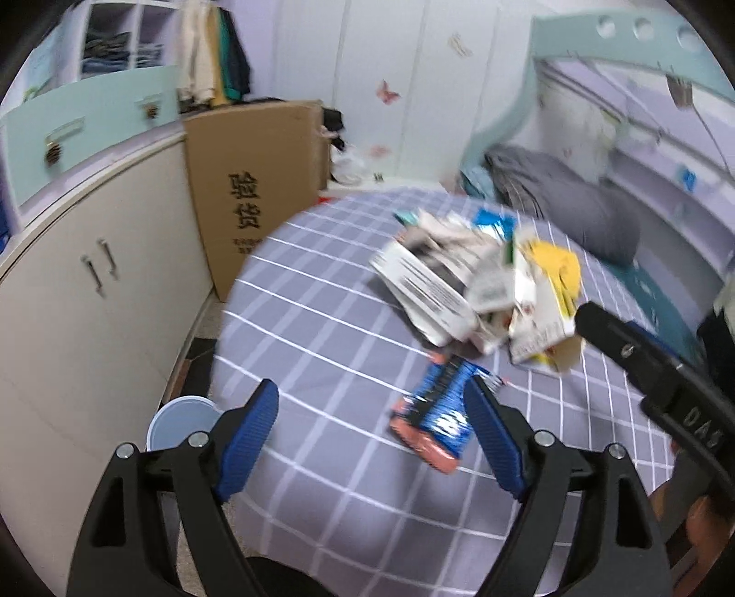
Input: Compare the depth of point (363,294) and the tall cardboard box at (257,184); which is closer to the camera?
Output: point (363,294)
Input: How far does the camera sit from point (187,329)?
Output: 94.0 cm
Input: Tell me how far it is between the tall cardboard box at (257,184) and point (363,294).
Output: 80.3 cm
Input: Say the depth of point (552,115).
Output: 117.1 cm
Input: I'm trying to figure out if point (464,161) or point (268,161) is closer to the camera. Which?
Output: point (268,161)
